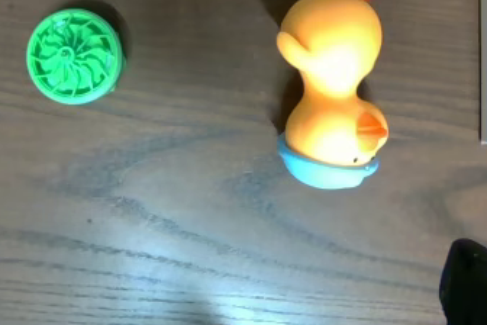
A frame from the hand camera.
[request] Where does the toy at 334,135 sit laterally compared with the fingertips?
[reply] 2.4 in to the right
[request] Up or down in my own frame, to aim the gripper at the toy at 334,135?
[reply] down
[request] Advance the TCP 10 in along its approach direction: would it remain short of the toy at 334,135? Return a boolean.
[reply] false
